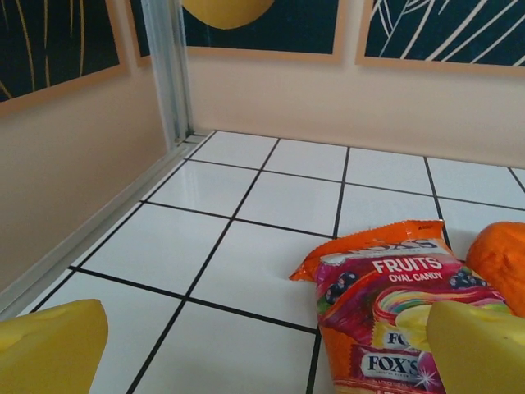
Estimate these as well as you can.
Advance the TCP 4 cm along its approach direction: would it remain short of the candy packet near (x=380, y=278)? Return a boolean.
true

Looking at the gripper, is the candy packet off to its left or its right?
right

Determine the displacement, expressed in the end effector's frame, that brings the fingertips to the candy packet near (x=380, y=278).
right: 7.0 cm; down: 5.8 cm; forward: 8.5 cm

